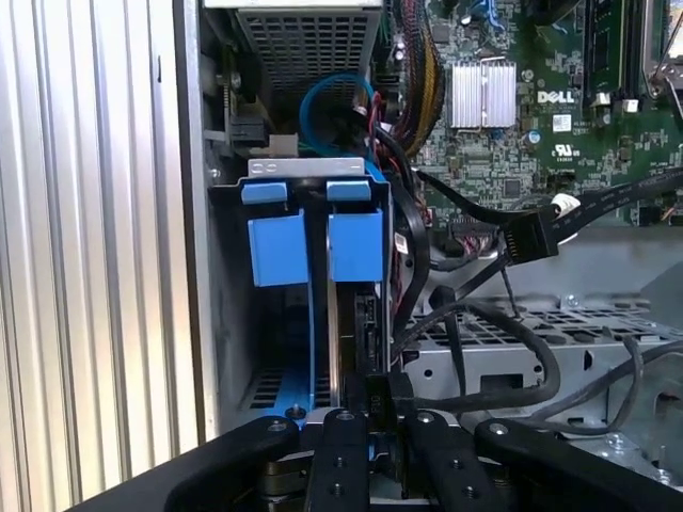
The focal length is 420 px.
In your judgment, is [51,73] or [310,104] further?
[51,73]

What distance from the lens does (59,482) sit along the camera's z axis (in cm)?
32.4

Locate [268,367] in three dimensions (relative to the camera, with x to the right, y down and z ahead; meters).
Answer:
(-0.047, 0.068, 0.268)

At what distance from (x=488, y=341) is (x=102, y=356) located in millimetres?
277

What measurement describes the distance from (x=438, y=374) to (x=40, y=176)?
0.31 meters

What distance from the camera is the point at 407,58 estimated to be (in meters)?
0.22

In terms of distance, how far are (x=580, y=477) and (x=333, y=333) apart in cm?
10.4

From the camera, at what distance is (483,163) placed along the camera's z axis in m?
0.29

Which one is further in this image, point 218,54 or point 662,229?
point 662,229

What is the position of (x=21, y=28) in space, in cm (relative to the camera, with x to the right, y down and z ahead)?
(-22.7, -16.4, 29.6)

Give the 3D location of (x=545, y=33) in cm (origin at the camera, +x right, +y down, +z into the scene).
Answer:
(14.0, -15.6, 28.6)

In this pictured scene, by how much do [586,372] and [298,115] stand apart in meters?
0.21

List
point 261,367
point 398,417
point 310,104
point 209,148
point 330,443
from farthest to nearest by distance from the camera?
point 261,367
point 310,104
point 209,148
point 398,417
point 330,443

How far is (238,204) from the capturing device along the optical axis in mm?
166

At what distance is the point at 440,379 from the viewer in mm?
228

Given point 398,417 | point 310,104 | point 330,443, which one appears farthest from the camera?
point 310,104

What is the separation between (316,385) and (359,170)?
10.8cm

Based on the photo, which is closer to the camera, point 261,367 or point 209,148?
point 209,148

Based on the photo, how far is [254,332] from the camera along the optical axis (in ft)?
0.81

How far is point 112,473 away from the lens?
0.33 metres

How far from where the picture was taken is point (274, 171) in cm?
15.8

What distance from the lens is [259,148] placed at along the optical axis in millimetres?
187

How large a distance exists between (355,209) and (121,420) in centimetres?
27.6
